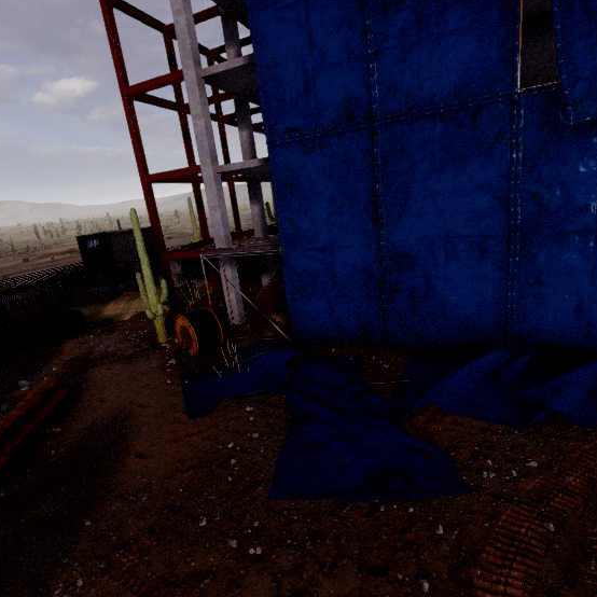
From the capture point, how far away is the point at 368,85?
10764mm

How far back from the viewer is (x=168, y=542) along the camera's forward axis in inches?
263

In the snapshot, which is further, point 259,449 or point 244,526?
point 259,449

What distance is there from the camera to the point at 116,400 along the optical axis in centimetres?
1207

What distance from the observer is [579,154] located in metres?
9.39

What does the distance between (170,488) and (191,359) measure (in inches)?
232

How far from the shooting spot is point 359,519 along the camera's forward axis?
6579mm

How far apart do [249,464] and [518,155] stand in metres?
11.3

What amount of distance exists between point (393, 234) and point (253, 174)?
33.8ft

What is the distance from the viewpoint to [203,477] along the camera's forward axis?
816 centimetres

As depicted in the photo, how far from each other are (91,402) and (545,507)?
1302 centimetres

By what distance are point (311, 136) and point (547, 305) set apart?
9.56m

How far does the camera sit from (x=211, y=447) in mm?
9073

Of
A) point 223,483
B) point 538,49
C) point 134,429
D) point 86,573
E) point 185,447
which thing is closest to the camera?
point 86,573

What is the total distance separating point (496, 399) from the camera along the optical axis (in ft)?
30.6

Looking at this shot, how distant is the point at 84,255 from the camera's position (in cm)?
2729

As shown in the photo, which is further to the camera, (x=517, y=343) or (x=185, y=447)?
(x=517, y=343)

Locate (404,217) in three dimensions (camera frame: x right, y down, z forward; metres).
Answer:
(3.62, -2.79, 11.59)

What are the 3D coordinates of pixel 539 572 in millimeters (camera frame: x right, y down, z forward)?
(3642, 4131, 5311)

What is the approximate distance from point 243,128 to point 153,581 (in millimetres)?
18908

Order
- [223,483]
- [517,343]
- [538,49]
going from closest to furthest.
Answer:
[223,483], [517,343], [538,49]

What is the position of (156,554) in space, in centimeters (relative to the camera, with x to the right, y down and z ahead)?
(-257, 465, 649)

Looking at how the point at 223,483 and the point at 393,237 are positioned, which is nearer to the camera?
the point at 223,483
